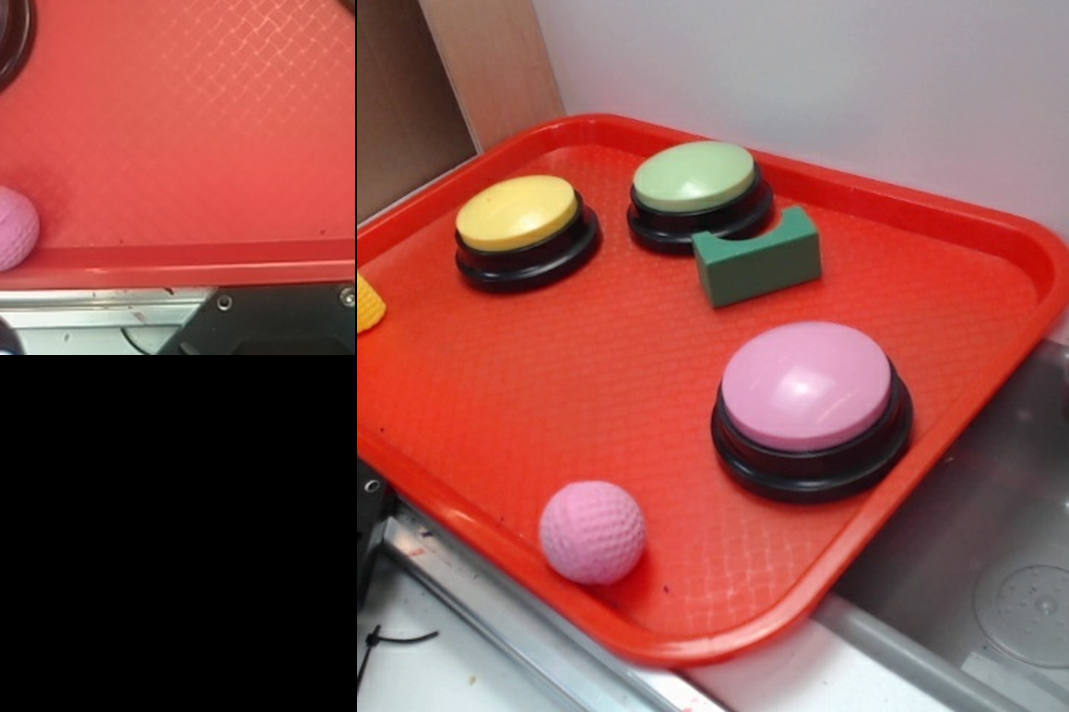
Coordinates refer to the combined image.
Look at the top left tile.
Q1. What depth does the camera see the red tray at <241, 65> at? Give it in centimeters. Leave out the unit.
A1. 31.0

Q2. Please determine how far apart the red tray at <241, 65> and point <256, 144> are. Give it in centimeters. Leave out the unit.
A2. 4.5

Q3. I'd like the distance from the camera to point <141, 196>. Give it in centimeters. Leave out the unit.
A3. 31.6

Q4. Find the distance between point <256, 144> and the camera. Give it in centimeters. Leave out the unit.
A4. 31.0

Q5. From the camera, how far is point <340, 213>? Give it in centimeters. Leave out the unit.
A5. 30.6

